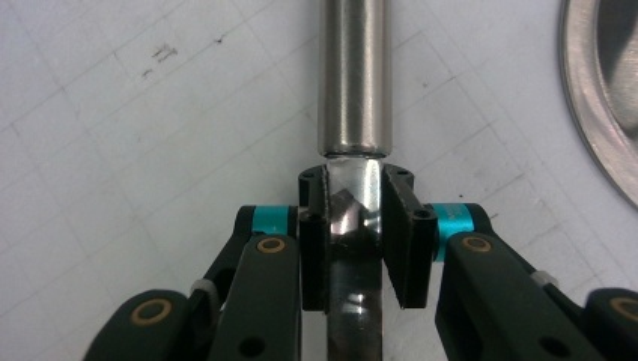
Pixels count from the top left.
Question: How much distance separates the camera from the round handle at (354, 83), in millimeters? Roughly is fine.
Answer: 97 millimeters

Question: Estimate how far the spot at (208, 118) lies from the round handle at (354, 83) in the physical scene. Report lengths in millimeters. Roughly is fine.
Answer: 53 millimeters

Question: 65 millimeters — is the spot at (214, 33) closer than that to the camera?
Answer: No

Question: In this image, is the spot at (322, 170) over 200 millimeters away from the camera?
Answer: No

